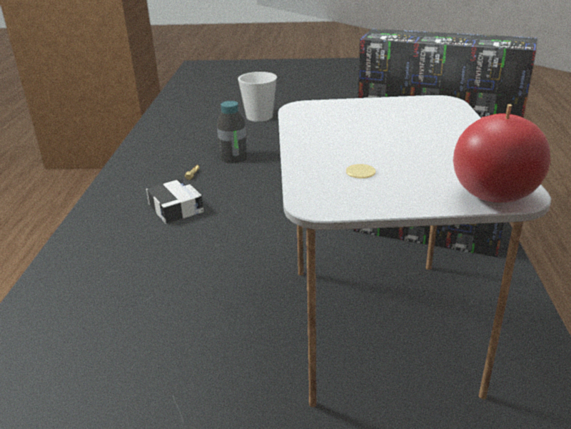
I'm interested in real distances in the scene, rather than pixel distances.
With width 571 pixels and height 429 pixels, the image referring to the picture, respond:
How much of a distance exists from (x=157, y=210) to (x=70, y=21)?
1783mm

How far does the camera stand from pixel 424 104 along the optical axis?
24.74 inches

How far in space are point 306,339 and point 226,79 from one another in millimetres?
988

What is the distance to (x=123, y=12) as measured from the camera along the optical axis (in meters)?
2.298

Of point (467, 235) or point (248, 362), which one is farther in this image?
point (467, 235)

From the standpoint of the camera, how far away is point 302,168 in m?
0.499

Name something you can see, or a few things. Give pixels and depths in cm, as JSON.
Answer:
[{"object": "box", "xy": [175, 200], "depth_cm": 86.2}, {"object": "bottle", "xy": [231, 134], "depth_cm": 100.8}, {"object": "cup", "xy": [258, 95], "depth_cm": 117.7}, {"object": "coin", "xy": [360, 171], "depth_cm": 48.6}]

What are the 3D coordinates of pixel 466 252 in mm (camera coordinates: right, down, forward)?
(245, 52, 770)

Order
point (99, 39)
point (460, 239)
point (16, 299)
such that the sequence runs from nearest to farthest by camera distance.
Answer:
point (16, 299)
point (460, 239)
point (99, 39)

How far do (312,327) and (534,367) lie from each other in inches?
10.11

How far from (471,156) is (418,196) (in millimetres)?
55

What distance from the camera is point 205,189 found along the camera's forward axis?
3.124 ft

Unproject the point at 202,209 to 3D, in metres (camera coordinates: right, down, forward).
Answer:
(-0.129, -0.008, 0.884)

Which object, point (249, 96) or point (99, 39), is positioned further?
point (99, 39)

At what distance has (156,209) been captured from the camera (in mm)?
880

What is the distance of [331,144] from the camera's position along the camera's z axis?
541 millimetres

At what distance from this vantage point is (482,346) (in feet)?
2.025

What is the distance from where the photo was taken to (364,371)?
23.29 inches
